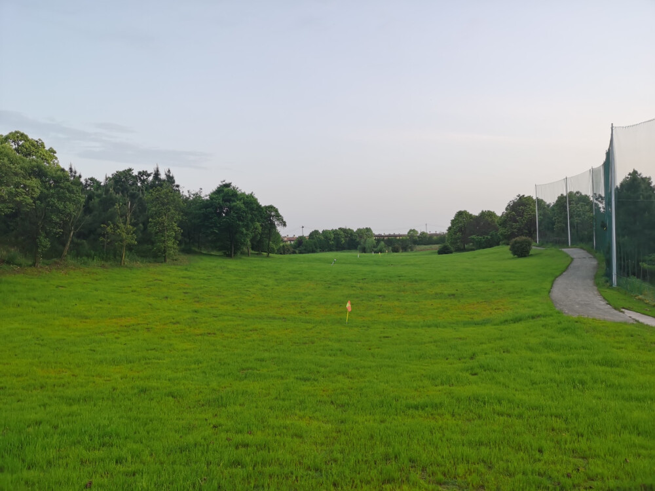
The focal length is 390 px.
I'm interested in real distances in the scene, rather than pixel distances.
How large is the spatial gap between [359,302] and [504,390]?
574 inches

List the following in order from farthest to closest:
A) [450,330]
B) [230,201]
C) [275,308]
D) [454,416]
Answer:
[230,201] → [275,308] → [450,330] → [454,416]

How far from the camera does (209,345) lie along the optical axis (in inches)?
485

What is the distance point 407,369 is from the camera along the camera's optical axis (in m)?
9.26

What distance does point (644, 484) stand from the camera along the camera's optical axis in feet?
13.7

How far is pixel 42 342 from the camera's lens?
12.2 m

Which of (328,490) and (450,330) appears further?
(450,330)

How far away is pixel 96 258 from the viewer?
1208 inches

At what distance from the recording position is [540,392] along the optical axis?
23.6 ft

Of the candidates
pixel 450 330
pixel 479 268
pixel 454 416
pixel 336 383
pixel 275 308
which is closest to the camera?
pixel 454 416

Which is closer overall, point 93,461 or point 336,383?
point 93,461

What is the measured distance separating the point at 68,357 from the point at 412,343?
9863 millimetres

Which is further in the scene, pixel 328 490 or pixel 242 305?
pixel 242 305

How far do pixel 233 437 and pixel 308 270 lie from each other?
3119 centimetres

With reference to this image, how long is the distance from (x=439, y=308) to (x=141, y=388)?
47.6 feet

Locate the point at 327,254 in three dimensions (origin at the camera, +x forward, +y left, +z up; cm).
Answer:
(7938, -7, -179)

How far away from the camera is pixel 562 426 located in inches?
222

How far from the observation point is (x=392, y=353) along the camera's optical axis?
11.0 m

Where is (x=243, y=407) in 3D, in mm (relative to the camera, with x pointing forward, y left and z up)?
(6789, 1446, -2807)

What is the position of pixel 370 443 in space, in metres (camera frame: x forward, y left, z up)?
(5.27, -0.58, -2.67)

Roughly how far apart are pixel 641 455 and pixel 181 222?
47.3m

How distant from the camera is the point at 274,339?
1315cm

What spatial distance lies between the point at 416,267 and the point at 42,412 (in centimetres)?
3621
